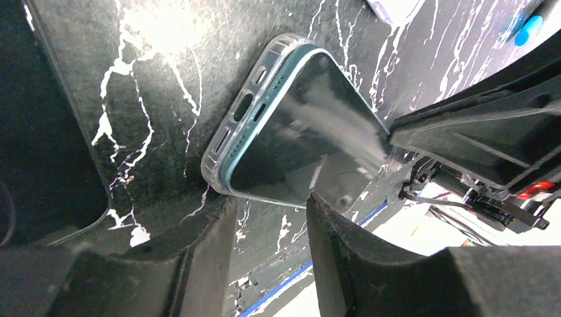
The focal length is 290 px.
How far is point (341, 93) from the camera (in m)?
0.140
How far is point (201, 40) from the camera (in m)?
0.095
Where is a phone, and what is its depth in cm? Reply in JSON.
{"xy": [312, 145], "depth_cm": 14.8}
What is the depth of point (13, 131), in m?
0.073
